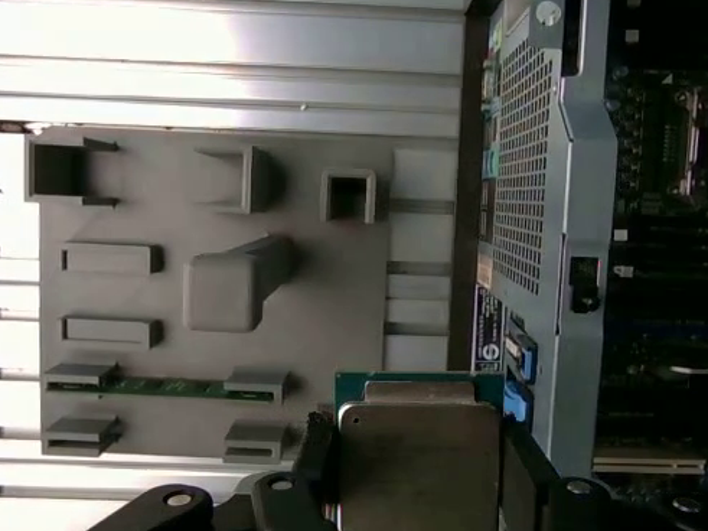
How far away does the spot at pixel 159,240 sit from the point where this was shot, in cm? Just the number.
36.3
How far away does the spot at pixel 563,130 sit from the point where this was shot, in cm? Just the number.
19.5
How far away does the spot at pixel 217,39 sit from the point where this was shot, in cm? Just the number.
35.3
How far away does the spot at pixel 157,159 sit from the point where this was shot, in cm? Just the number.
35.7
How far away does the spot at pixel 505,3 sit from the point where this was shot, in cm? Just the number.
29.1
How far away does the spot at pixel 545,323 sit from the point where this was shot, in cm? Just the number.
20.9
